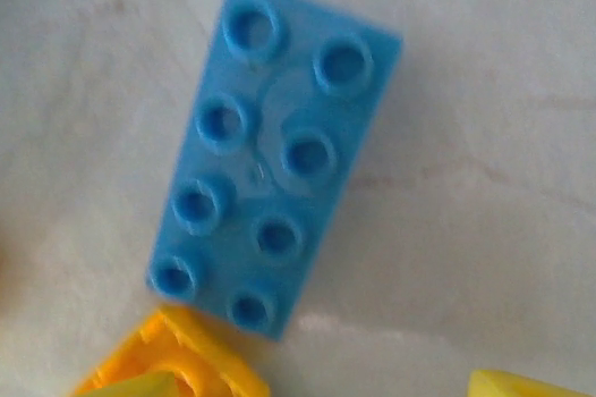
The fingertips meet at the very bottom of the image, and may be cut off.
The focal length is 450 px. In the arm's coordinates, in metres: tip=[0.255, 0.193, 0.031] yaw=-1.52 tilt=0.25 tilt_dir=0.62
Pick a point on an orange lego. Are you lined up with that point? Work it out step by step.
Orange lego: pixel (201, 388)
Where the gripper would land: (332, 345)
Error right in the picture ≈ -0.026 m
Error up in the picture ≈ -0.001 m
Picture right, in the arm's axes = (cos(yaw), sin(yaw)) = (cos(-1.52), sin(-1.52)) = (0.051, -0.999)
Picture up, in the arm's axes = (-sin(yaw), cos(yaw)) = (0.999, 0.051)
Move = error right · picture right + error up · picture up = -0.026 · (0.051, -0.999) + (-0.001) · (0.999, 0.051) = (-0.002, 0.026) m
Target = tip + move = (0.255, 0.193) + (-0.002, 0.026) = (0.253, 0.219) m
Length of the move = √((-0.002)² + 0.026²) = 0.026 m
Lined up (within 0.02 m)? 0.026 ≥ 0.02, so no
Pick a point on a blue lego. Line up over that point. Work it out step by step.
Blue lego: pixel (269, 151)
Where the gripper would land: (332, 345)
Error right in the picture ≈ -0.007 m
Error up in the picture ≈ 0.050 m
Picture right, in the arm's axes = (cos(yaw), sin(yaw)) = (cos(-1.52), sin(-1.52)) = (0.051, -0.999)
Picture up, in the arm's axes = (-sin(yaw), cos(yaw)) = (0.999, 0.051)
Move = error right · picture right + error up · picture up = -0.007 · (0.051, -0.999) + 0.050 · (0.999, 0.051) = (0.050, 0.010) m
Target = tip + move = (0.255, 0.193) + (0.050, 0.010) = (0.305, 0.203) m
Length of the move = √(0.050² + 0.010²) = 0.051 m
Lined up before the move (within 0.02 m)? 0.051 ≥ 0.02, so no
